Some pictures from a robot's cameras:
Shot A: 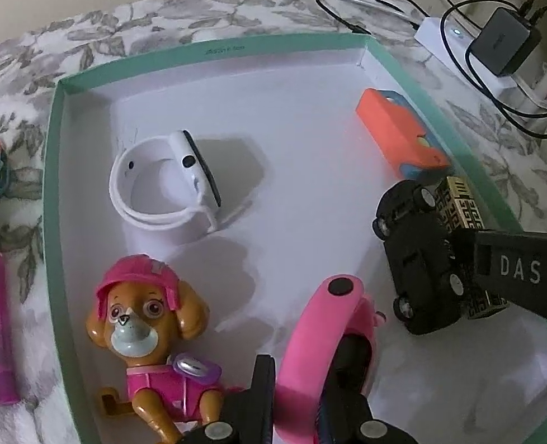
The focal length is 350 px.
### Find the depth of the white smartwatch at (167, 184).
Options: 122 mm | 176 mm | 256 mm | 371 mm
176 mm

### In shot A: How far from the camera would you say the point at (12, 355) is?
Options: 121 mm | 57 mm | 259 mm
121 mm

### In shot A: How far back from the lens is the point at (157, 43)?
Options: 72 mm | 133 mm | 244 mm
244 mm

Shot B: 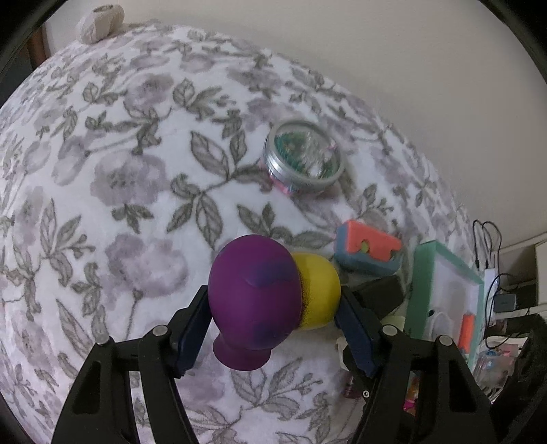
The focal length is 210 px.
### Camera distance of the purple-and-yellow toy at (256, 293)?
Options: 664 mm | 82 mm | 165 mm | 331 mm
82 mm

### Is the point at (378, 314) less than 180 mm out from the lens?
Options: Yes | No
Yes

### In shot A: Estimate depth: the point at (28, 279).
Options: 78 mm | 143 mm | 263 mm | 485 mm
143 mm

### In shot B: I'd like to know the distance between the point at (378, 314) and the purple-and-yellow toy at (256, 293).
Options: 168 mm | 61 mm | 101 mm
101 mm

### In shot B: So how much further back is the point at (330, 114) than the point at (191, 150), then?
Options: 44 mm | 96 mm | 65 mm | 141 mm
65 mm

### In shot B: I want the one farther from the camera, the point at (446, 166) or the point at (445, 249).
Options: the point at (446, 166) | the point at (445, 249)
the point at (446, 166)

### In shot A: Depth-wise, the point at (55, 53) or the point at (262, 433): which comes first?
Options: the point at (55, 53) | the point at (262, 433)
the point at (262, 433)

